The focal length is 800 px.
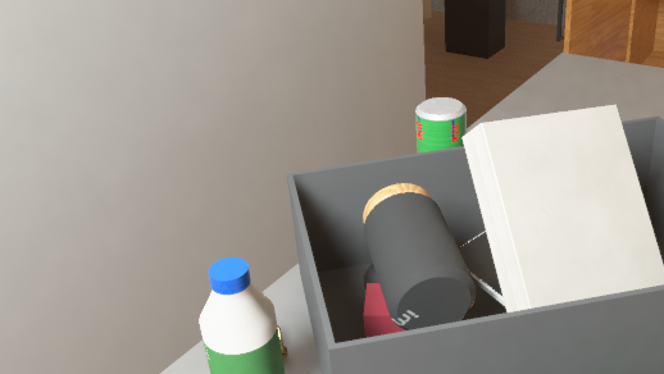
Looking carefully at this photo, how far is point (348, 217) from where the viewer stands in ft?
2.602

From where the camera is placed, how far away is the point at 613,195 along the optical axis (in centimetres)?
65.8

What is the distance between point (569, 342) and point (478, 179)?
156 mm

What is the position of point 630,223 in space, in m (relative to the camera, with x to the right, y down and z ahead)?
(0.247, 0.030, 0.656)

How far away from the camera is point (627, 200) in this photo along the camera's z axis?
2.167 ft

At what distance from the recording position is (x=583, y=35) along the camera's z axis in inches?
79.95

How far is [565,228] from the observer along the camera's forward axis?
638mm

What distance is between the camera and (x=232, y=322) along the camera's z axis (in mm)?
590

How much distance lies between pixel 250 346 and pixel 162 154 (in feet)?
1.570

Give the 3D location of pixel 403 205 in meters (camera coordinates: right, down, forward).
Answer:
(0.061, 0.016, 0.681)

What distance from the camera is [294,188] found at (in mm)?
737

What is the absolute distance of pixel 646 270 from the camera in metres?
0.648

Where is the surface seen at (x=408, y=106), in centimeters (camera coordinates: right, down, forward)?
(14.2, -14.9, 148.0)

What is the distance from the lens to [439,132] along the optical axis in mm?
821
